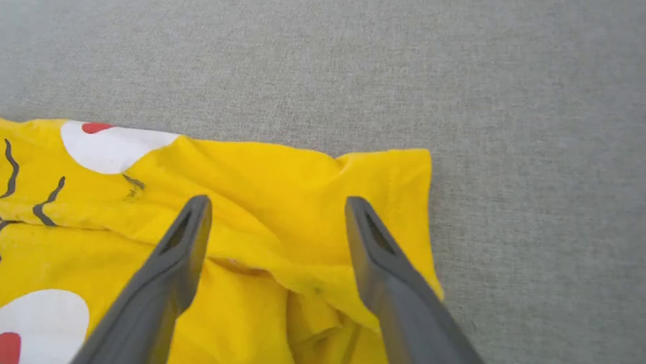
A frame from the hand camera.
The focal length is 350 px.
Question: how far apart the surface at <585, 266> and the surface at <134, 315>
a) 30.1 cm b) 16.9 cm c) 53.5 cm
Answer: b

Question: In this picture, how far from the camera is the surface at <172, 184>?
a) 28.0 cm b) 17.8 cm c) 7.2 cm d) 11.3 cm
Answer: b

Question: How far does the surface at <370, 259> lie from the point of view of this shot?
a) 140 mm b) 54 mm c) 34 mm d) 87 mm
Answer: d

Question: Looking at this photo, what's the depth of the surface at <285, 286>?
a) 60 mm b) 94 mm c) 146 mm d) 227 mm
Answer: c

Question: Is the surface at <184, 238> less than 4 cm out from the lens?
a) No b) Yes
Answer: a

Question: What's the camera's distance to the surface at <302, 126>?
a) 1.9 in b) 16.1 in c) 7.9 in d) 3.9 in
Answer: c

